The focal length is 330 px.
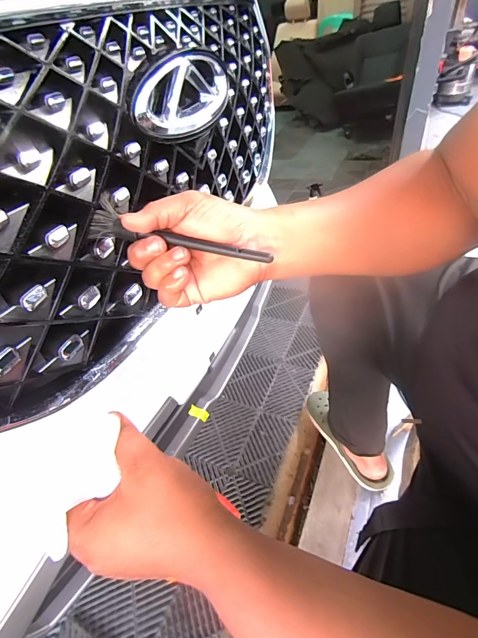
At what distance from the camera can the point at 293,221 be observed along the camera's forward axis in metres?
0.314

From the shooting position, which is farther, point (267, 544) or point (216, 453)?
point (216, 453)

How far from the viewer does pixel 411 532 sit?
305mm

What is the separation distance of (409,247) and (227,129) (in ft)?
1.206

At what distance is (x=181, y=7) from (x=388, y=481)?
3.221 ft

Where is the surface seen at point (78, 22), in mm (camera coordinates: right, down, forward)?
(-148, -272, 302)

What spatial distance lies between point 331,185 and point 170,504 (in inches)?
101.04

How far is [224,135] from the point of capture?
0.533 metres

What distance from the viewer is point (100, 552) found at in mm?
211

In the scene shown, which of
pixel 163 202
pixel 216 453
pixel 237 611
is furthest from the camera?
pixel 216 453

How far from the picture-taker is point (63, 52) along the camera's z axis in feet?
0.965

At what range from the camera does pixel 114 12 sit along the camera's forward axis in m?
0.337

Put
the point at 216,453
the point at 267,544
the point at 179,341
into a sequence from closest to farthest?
the point at 267,544 < the point at 179,341 < the point at 216,453

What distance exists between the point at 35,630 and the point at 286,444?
635 millimetres

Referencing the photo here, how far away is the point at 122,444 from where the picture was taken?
237mm

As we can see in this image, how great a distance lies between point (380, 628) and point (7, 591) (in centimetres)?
46.4

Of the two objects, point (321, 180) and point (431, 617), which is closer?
point (431, 617)

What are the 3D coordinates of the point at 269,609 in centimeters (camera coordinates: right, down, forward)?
(1.8, 17.1, 19.3)

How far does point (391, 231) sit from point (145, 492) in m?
0.309

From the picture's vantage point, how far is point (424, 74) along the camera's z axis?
1.533 m

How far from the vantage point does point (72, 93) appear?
11.90 inches

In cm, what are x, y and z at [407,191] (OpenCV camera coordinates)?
(16.1, -12.2, 31.6)

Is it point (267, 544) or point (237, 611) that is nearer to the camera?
point (237, 611)
